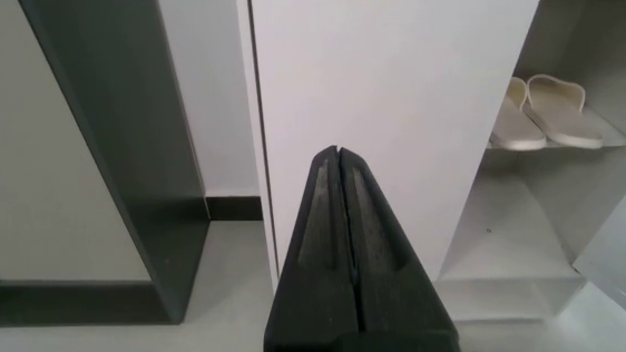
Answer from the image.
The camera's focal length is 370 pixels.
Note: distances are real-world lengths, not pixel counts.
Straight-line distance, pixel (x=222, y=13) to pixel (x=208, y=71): 3.5 in.
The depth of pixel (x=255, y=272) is 26.9 in.
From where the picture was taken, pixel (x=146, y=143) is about 18.7 in away.
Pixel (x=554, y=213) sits 23.1 in from the camera.
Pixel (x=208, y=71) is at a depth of 22.5 in.
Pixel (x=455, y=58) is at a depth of 12.3 in.
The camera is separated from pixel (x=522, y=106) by 19.4 in.
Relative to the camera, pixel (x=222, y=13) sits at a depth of 20.5 in.
